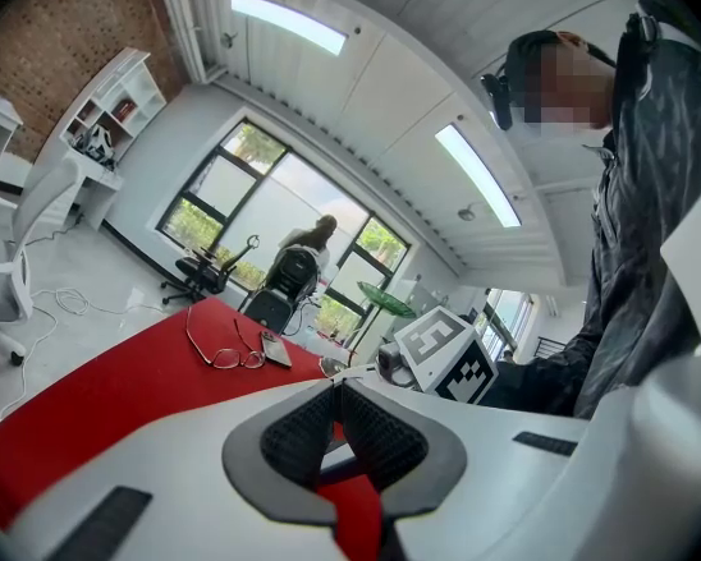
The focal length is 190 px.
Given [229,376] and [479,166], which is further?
[479,166]

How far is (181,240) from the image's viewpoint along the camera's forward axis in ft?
7.395

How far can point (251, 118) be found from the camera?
2301 millimetres

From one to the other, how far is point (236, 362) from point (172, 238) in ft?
10.326

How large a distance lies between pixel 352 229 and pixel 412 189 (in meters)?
1.141

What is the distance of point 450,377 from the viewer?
0.132m

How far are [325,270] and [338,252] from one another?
2.590 ft

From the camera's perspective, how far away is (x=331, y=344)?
104.08 inches

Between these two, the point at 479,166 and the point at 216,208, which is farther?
the point at 216,208

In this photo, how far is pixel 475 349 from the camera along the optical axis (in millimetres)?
138

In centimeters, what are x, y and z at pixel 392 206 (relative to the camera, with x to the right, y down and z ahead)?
(66.4, -117.6, 293.5)

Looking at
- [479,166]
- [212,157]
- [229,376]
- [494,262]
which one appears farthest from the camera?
[494,262]

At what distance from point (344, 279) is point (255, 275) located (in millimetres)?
1410

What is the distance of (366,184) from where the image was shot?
2.782 metres

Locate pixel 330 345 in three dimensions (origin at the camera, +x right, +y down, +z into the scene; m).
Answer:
(-0.276, 0.924, 2.637)

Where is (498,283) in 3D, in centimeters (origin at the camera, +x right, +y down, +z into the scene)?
(246.7, 3.8, 281.3)

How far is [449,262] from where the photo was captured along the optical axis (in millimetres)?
3443

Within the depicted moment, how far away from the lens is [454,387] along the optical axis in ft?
0.434

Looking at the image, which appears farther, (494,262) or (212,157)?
(494,262)

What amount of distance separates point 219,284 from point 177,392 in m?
2.069

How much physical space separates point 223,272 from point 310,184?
1.927 meters

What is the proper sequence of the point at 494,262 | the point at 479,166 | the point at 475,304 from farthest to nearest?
the point at 475,304 → the point at 494,262 → the point at 479,166

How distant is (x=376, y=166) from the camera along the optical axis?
261.9 centimetres
